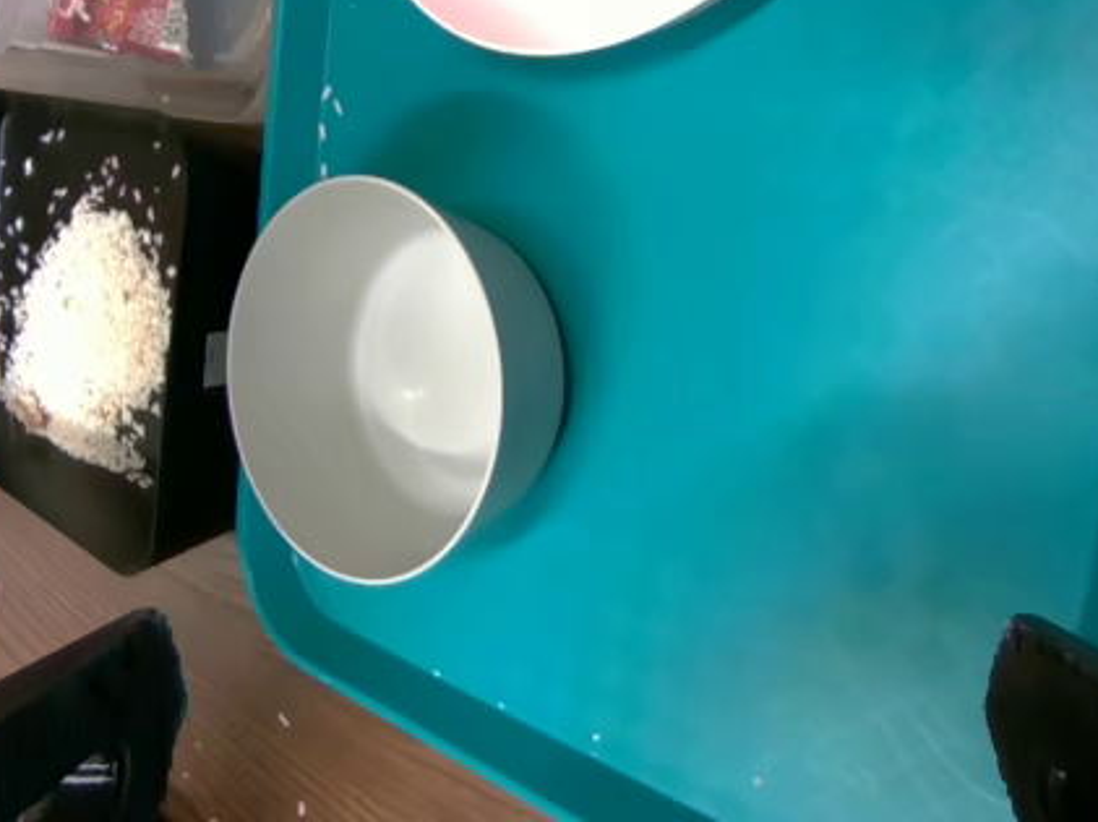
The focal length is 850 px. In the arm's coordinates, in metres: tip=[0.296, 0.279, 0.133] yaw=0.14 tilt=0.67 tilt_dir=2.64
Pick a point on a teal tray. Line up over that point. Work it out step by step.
Teal tray: at (877, 207)
Going straight down, the gripper lands at: (882, 470)
Offset right in the image ≈ -0.003 m
Offset up in the image ≈ 0.065 m
Image right, in the arm's axes = (cos(yaw), sin(yaw)) = (cos(0.14), sin(0.14)) = (0.990, 0.140)
Image up, in the arm's axes = (-sin(yaw), cos(yaw)) = (-0.140, 0.990)
Move = offset right * image right + offset up * image up = -0.003 * (0.990, 0.140) + 0.065 * (-0.140, 0.990) = (-0.012, 0.064) m
New position = tip + move = (0.296, 0.279) + (-0.012, 0.064) = (0.284, 0.343) m
Length of the move = sqrt((-0.012)^2 + 0.064^2) = 0.065 m
Lined up already (within 0.02 m)? 0.065 >= 0.02, so no
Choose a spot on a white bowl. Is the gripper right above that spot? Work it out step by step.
White bowl: at (395, 337)
Going straight down, the gripper lands at: (882, 470)
Offset right in the image ≈ -0.167 m
Offset up in the image ≈ 0.029 m
Image right, in the arm's axes = (cos(yaw), sin(yaw)) = (cos(0.14), sin(0.14)) = (0.990, 0.140)
Image up, in the arm's axes = (-sin(yaw), cos(yaw)) = (-0.140, 0.990)
Move = offset right * image right + offset up * image up = -0.167 * (0.990, 0.140) + 0.029 * (-0.140, 0.990) = (-0.169, 0.005) m
New position = tip + move = (0.296, 0.279) + (-0.169, 0.005) = (0.127, 0.284) m
Length of the move = sqrt((-0.169)^2 + 0.005^2) = 0.169 m
Lined up (within 0.02 m)? 0.169 >= 0.02, so no
